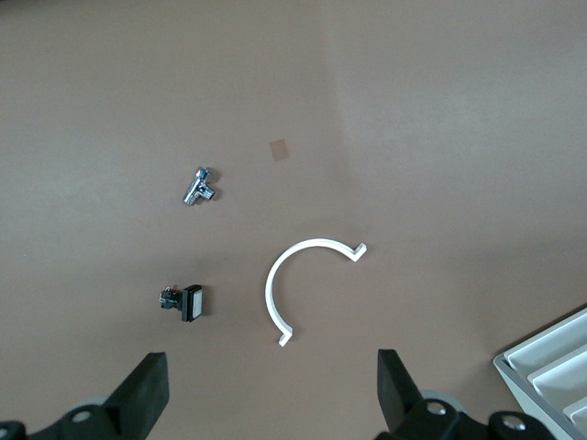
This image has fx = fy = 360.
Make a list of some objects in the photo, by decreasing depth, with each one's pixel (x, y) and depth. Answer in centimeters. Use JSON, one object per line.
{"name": "black electrical connector", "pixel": [188, 301], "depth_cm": 52.4}
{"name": "silver metal tee fitting", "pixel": [199, 188], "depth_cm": 52.3}

